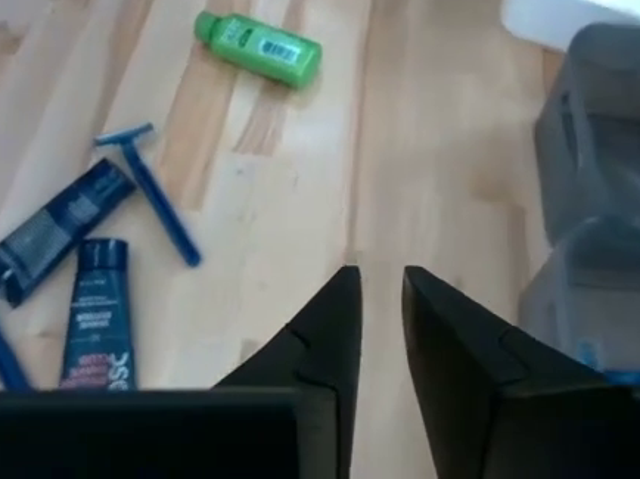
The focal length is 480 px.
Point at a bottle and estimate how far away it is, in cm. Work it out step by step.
Position in the image: (260, 44)
Endpoints: (195, 24), (318, 70)
Size in the image = √((318 − 195)² + (70 − 24)²) = 131 px
True size ≈ 10.4 cm
Depth = focal length × true size ÷ size in the image = 480 × 10.4 ÷ 131 = 38.1 cm
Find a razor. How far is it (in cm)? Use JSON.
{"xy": [148, 184], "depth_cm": 31.9}
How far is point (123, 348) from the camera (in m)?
0.273
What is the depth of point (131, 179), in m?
0.331
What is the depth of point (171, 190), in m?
0.329
